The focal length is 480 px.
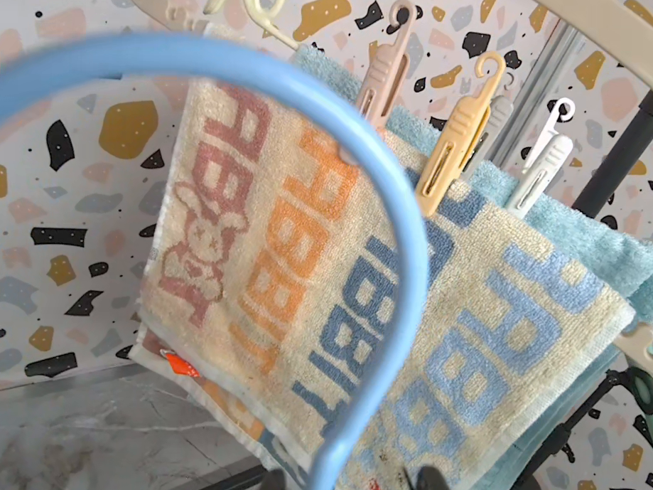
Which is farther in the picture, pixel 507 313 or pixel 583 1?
pixel 507 313

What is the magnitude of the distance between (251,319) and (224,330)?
0.03 m

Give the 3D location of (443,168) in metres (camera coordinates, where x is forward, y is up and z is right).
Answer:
(0.217, 0.033, 0.055)

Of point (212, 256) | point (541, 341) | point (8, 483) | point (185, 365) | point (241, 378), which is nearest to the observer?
point (541, 341)

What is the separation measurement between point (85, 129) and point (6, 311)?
22.1 centimetres

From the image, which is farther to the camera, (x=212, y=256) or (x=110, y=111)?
(x=110, y=111)

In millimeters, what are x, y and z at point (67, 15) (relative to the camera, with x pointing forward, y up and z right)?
(390, 175, -209)

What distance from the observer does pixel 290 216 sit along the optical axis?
28.3 cm

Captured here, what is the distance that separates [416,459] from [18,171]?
415mm

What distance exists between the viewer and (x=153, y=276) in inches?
14.35

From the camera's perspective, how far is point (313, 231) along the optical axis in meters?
0.28

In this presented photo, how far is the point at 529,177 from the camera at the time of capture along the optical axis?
27.6 cm

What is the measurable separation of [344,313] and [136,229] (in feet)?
1.19

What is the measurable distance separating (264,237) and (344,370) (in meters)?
0.09

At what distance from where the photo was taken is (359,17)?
1.791 feet

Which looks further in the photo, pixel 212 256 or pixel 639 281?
pixel 212 256

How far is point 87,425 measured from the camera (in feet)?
1.96

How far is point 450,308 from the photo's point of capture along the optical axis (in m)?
0.25

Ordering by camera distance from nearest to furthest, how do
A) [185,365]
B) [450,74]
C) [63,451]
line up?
1. [185,365]
2. [63,451]
3. [450,74]

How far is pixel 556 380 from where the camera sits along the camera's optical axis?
224 millimetres

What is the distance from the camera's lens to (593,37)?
6.34 inches

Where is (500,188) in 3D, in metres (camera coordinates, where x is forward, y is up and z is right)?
(0.286, 0.033, 0.107)

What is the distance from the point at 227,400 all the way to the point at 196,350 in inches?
1.80
